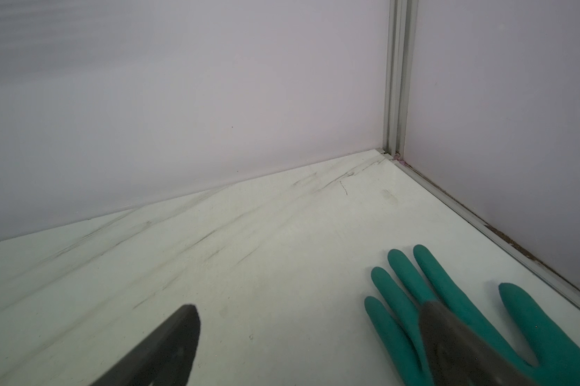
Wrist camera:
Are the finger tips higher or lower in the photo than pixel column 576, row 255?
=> lower
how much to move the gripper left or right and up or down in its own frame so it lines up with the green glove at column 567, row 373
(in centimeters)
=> 15.9 centimeters to the right / 7.4 centimeters down
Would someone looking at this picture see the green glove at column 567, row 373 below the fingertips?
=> yes
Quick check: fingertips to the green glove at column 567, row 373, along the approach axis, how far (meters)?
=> 0.018 meters
